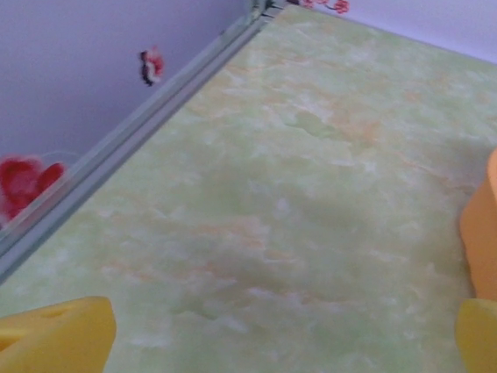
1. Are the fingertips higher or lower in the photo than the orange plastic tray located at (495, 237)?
In the photo, the fingertips appear lower than the orange plastic tray located at (495, 237).
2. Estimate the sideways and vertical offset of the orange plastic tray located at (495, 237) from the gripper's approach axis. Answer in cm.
You'd move 12.3 cm to the right and 5.1 cm down.
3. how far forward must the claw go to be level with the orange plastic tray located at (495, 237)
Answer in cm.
Around 9.4 cm to go.
